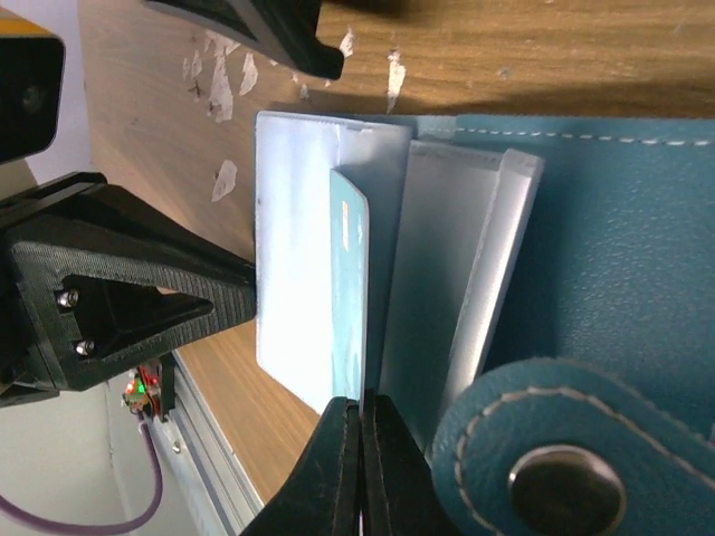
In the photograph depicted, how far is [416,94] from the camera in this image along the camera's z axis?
106mm

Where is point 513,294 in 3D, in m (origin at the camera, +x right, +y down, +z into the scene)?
(0.032, 0.005, 0.090)

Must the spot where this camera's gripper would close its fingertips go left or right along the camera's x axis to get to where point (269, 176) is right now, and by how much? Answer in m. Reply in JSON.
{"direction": "left", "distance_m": 0.030}

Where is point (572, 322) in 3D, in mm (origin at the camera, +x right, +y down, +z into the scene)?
(40, 10, 81)

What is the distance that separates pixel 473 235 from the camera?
0.09 meters

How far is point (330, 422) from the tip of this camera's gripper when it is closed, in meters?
0.02

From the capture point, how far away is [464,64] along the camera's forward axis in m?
0.09

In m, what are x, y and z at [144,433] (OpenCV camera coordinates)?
(-0.218, 0.167, 0.441)

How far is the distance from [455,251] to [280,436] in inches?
5.64

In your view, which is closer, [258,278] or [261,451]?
[258,278]

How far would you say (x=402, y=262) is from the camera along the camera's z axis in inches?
4.19

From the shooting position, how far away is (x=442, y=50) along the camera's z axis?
9.8 centimetres

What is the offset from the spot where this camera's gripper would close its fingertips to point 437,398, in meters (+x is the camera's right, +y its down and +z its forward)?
(0.017, -0.003, 0.005)

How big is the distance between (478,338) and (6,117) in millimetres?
161

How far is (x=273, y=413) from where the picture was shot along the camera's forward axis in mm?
202

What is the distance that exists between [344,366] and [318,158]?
57 mm

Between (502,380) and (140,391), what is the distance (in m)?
0.40

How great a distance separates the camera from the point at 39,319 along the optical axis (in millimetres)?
152

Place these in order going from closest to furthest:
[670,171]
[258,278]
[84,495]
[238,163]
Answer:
[670,171], [258,278], [238,163], [84,495]

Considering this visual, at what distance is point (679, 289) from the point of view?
0.07 m

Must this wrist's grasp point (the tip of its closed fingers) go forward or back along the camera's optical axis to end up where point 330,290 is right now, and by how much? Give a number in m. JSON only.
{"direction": "forward", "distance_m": 0.030}

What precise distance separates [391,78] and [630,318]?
79 mm

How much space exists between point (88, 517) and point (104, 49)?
2.826ft

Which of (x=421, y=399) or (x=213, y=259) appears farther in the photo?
(x=213, y=259)

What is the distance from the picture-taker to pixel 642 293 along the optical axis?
0.07 m

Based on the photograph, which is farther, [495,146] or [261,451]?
[261,451]

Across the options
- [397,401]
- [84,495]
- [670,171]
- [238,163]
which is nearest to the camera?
[670,171]
